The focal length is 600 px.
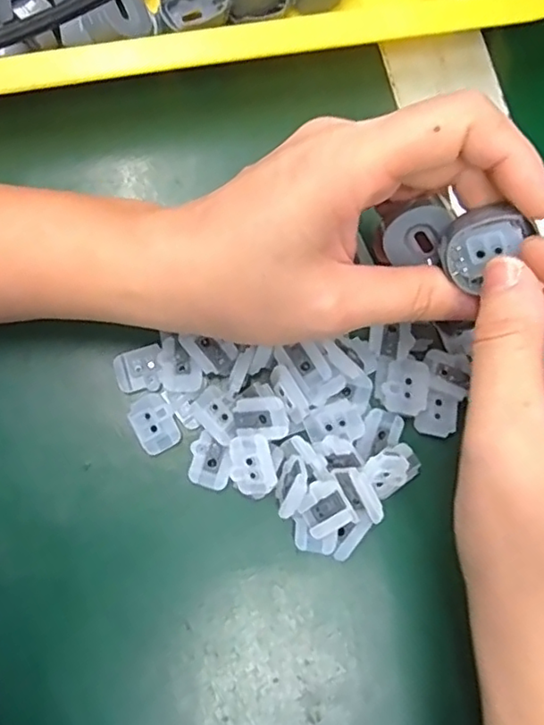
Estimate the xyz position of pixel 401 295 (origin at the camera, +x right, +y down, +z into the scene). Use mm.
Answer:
(41, -22, 191)

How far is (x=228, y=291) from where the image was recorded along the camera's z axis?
0.184 metres

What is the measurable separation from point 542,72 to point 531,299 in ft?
0.636

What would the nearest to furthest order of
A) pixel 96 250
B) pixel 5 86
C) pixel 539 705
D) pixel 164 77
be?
pixel 539 705 < pixel 96 250 < pixel 5 86 < pixel 164 77

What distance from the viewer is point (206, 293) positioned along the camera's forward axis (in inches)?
7.35

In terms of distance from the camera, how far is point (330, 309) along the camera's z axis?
18.4 cm

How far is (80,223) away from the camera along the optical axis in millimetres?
196

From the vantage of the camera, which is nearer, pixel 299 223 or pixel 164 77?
pixel 299 223

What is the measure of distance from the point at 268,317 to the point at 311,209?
0.036m

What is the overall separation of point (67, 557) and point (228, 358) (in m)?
0.101

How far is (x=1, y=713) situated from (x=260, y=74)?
27.5cm

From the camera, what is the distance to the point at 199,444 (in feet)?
0.766

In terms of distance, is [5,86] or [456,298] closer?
[456,298]

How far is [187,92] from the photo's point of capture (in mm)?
259

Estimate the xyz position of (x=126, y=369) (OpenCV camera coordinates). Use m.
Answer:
(-0.058, 0.002, 0.236)

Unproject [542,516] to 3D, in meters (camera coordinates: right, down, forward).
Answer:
(0.065, 0.036, 0.153)

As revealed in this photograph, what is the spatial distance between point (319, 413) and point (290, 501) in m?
0.034

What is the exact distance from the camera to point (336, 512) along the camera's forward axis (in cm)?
21.7

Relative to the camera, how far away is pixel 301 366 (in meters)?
0.229

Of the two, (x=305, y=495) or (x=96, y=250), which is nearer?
(x=96, y=250)

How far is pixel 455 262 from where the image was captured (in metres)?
0.193

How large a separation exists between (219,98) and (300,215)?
0.413ft

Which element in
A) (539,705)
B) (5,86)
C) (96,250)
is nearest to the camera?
(539,705)
